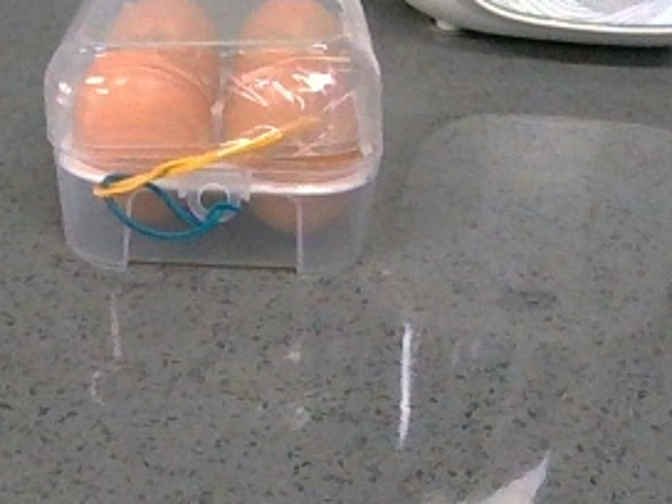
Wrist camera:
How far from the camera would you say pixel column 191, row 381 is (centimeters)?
It's 25.3 centimeters away.
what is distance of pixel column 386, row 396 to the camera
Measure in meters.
0.257 meters.
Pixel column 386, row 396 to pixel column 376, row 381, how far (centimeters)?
My estimate is 0.6 centimeters.
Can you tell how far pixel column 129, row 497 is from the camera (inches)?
8.5 inches.
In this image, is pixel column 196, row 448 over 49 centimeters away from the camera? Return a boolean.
false
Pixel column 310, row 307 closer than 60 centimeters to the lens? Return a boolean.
true
